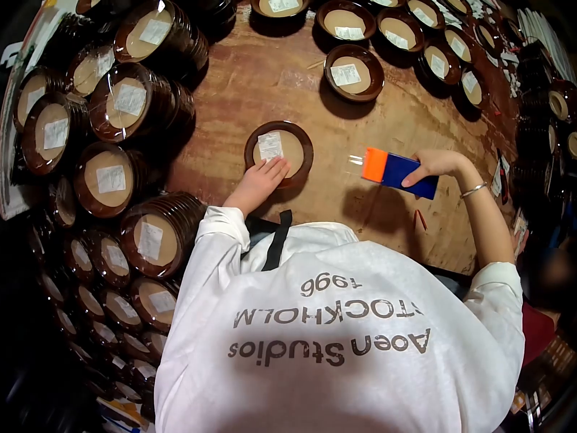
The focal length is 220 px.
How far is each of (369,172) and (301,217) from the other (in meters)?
0.23

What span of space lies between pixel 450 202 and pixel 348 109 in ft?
1.43

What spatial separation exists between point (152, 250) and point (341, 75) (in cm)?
56.1

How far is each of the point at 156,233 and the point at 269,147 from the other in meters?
0.30

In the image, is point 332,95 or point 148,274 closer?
point 148,274

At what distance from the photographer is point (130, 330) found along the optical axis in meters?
0.42

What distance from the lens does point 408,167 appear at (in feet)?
1.11

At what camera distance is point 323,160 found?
0.53m

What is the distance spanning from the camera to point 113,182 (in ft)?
1.08

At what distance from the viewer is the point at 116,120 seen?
28.9cm

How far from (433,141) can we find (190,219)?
0.67 metres

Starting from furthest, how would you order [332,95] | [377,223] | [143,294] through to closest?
[377,223]
[332,95]
[143,294]

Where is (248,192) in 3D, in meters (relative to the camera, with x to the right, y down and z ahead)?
(-0.080, -0.047, 0.438)

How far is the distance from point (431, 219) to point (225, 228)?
0.59 m

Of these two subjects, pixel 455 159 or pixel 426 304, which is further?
pixel 455 159

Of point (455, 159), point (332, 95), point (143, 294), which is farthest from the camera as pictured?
point (332, 95)

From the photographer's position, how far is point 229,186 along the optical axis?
21.35 inches

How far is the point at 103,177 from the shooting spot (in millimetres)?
316

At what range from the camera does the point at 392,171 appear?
1.154 feet

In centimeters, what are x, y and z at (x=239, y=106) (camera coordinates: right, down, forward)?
(-12.1, -27.2, 49.0)

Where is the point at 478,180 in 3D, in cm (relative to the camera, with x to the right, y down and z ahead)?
(30.8, -5.9, 25.6)

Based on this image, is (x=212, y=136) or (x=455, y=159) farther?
(x=212, y=136)

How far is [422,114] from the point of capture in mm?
494
